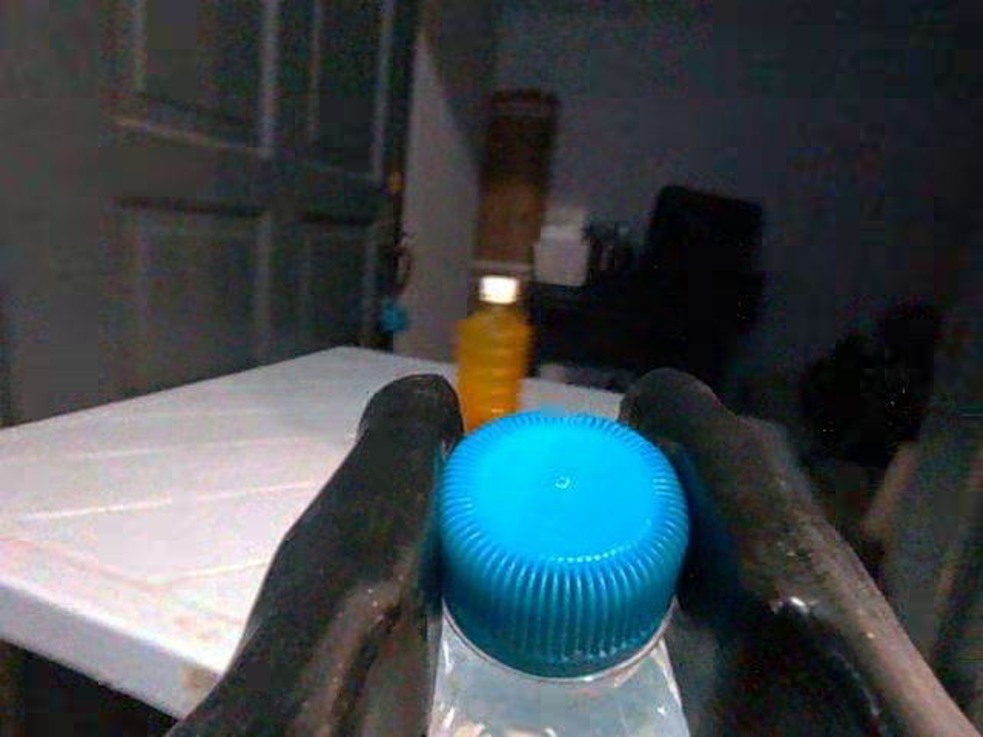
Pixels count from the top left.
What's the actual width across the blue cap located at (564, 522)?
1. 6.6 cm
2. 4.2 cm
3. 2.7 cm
3
